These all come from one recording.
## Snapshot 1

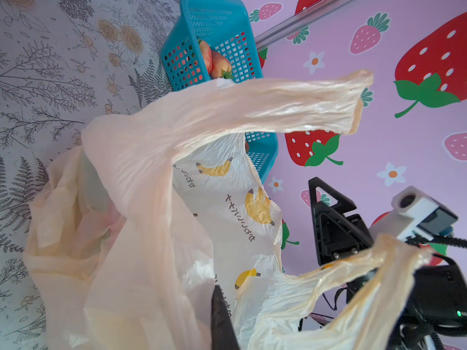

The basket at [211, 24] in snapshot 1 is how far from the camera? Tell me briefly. Maybe 17.2 inches.
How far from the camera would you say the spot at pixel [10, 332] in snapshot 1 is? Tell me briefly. That's 6.6 inches.
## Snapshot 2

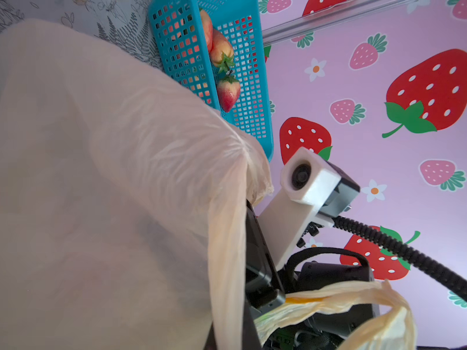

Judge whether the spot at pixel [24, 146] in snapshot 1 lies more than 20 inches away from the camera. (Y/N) N.
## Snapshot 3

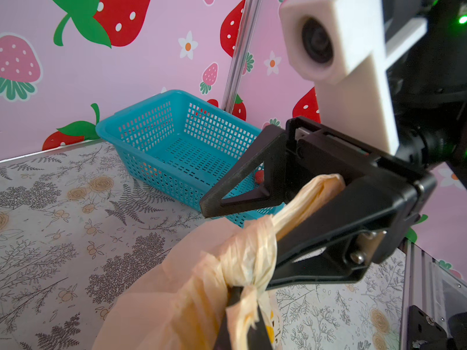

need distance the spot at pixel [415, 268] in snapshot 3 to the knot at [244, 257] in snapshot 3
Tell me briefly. Approximately 24.8 inches.
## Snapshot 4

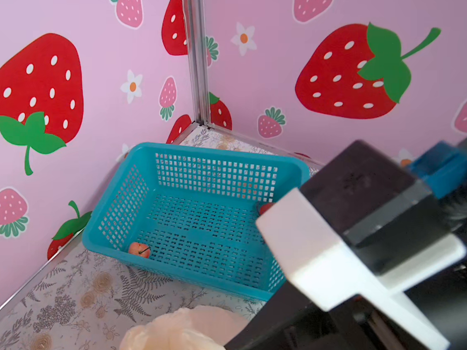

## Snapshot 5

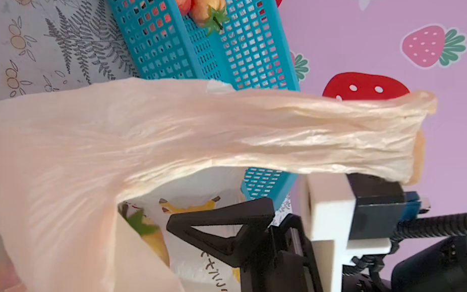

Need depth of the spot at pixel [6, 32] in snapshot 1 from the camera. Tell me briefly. Approximately 7.4 inches.
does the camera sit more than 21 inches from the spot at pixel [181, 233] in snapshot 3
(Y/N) N.
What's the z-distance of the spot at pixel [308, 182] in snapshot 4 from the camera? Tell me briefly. 4.3 inches, roughly.
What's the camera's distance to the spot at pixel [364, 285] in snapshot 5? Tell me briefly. Close to 9.3 inches.
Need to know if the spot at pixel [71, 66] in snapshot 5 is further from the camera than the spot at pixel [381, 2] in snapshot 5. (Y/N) N.
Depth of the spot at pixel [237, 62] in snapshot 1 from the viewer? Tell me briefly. It's 20.7 inches away.
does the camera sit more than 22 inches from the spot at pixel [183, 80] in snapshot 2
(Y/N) N.
